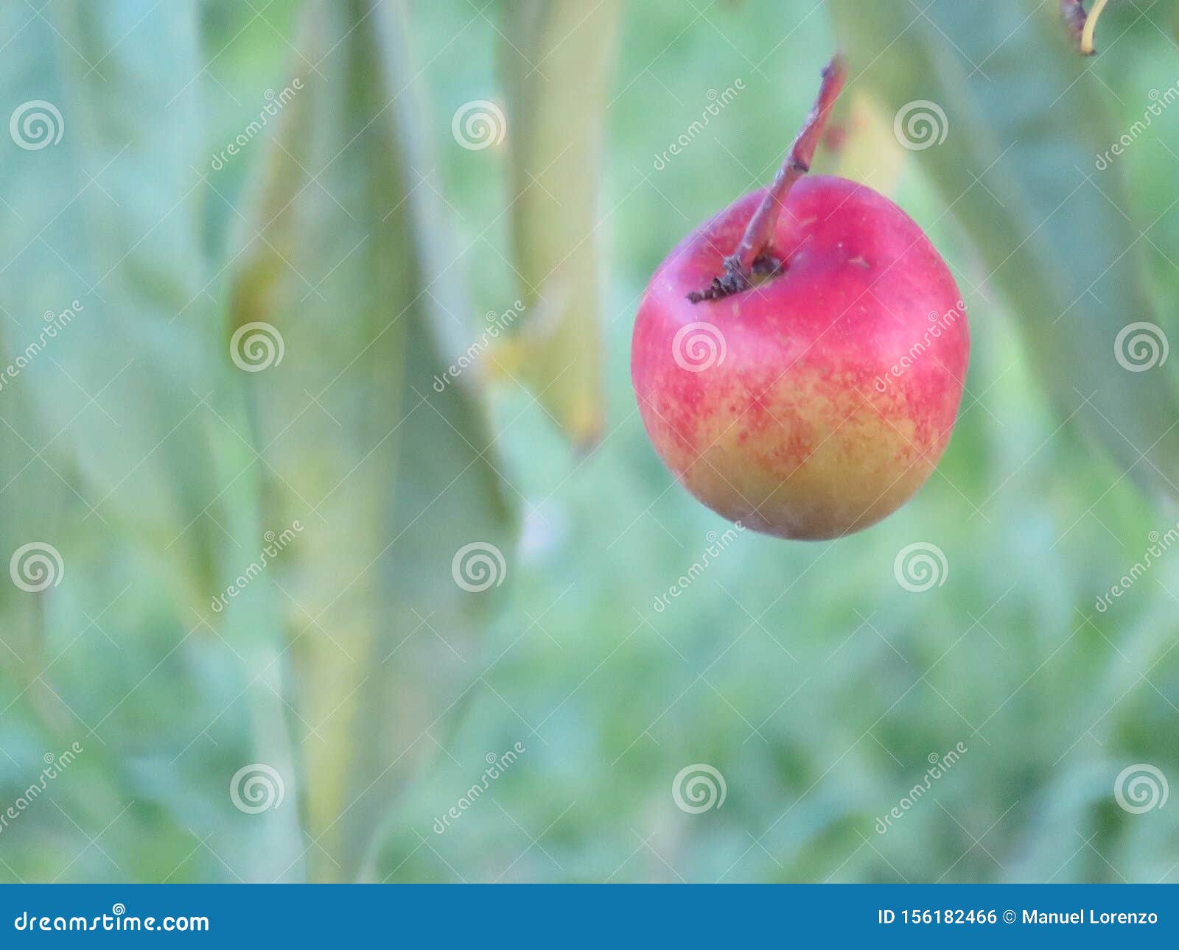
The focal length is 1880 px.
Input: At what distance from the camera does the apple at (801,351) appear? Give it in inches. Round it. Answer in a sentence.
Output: I'd say 10 inches.
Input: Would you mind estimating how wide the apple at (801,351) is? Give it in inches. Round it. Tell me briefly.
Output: 2 inches, roughly.
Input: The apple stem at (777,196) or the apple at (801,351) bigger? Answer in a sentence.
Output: That would be the apple.
